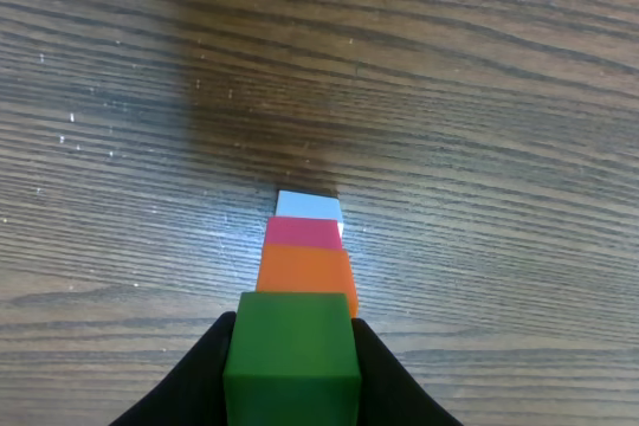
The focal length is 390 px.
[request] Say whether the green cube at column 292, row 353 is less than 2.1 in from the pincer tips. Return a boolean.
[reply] true
